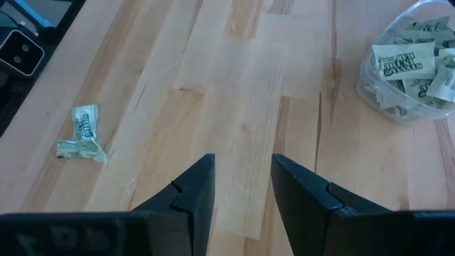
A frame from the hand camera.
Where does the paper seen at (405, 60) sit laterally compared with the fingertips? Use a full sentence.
With respect to the gripper tips, the lateral displacement of the paper seen at (405, 60) is 15.5 cm right.
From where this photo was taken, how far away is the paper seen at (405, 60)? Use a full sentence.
Relative to the camera, the paper seen at (405, 60) sits at a depth of 21.3 cm.
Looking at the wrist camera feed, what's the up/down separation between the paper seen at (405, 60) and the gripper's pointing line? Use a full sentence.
In the wrist view, the vertical jog that puts the tool tip in line with the paper seen at (405, 60) is 3.8 cm up.
